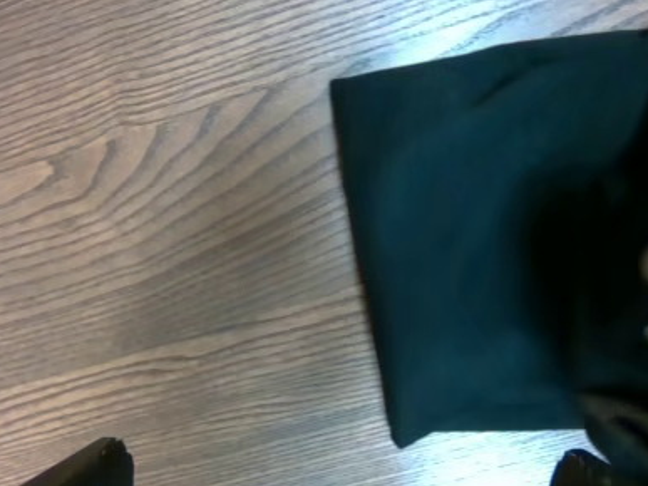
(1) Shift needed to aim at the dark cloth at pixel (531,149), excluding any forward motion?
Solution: 102 mm right, 4 mm up
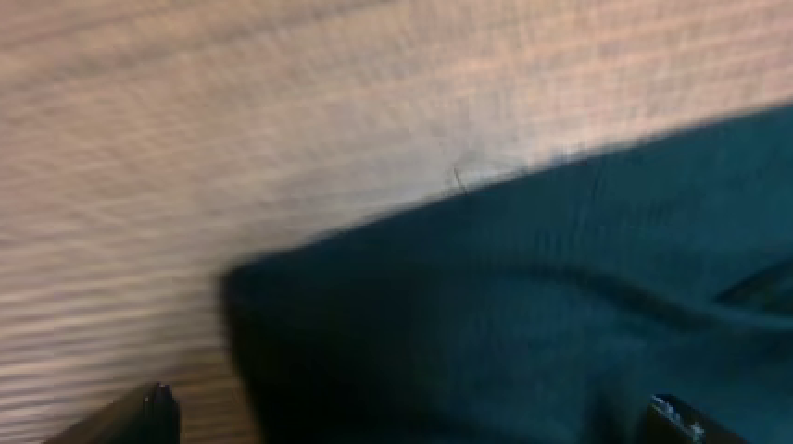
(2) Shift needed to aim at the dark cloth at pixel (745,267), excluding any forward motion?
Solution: 76 mm right, 0 mm up
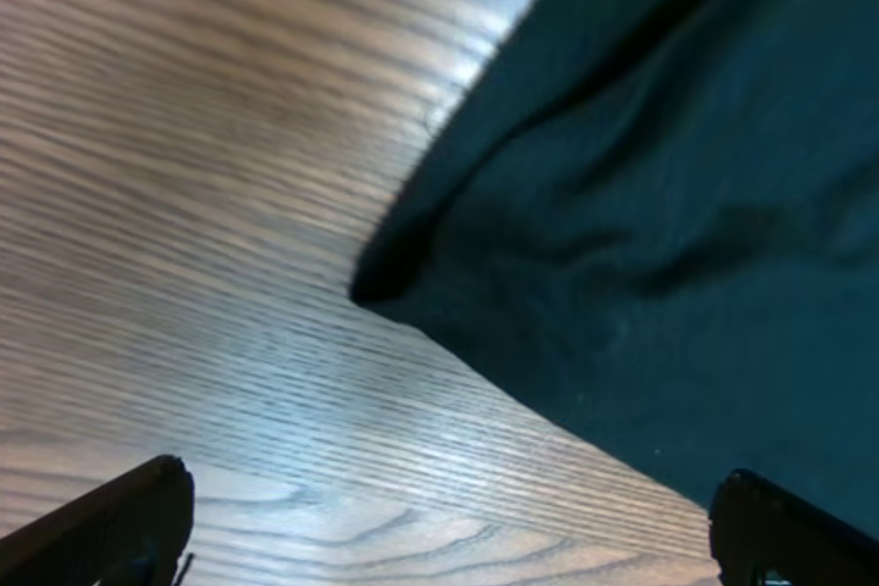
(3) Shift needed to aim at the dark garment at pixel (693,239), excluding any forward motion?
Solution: 76 mm right, 7 mm up
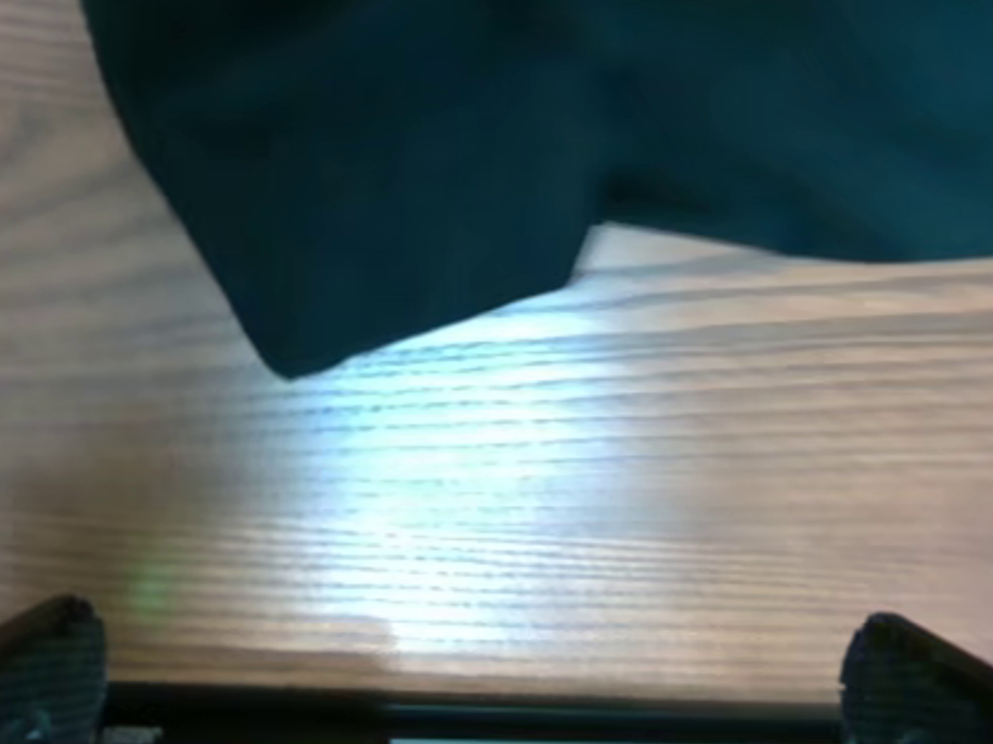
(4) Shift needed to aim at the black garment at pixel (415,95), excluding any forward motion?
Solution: 13 mm left, 50 mm up
